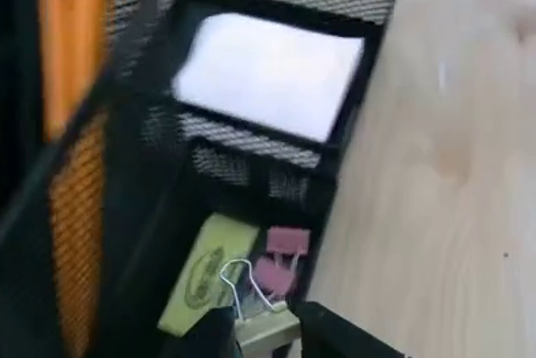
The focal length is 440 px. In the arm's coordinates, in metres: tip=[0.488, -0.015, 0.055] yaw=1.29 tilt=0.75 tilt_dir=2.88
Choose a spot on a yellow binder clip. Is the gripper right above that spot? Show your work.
Yellow binder clip: at (266, 331)
Spot straight below the gripper: (264, 317)
Error right in the image ≈ 0.000 m
Error up in the image ≈ -0.005 m
Image right, in the arm's axes = (cos(yaw), sin(yaw)) = (cos(1.29), sin(1.29)) = (0.277, 0.961)
Image up, in the arm's axes = (-sin(yaw), cos(yaw)) = (-0.961, 0.277)
Move = error right × image right + error up × image up = 0.000 × (0.277, 0.961) + (-0.005) × (-0.961, 0.277) = (0.005, -0.001) m
Goal = tip + move = (0.488, -0.015) + (0.005, -0.001) = (0.493, -0.016) m
Distance to move = √(0.005² + (-0.001)²) = 0.005 m
Lined up (within 0.02 m)? 0.005 < 0.02, so yes
